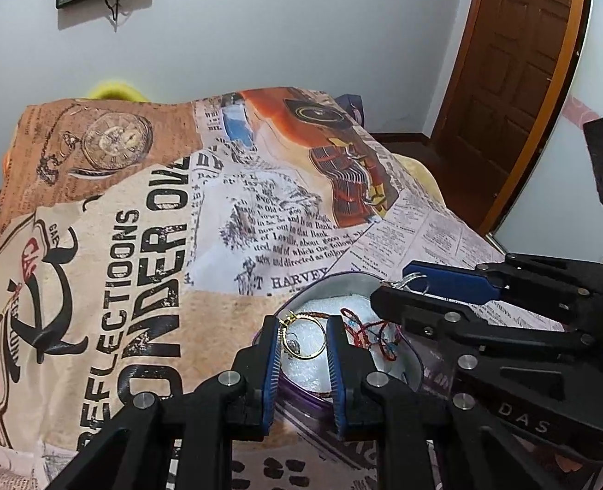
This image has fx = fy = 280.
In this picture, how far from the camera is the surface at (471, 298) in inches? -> 5.1 inches.
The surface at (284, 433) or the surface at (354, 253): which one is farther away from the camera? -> The surface at (354, 253).
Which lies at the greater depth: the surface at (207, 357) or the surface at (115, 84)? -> The surface at (115, 84).
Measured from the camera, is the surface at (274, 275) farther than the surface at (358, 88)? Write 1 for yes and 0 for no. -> 0
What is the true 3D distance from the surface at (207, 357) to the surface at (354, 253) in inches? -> 5.9 inches.
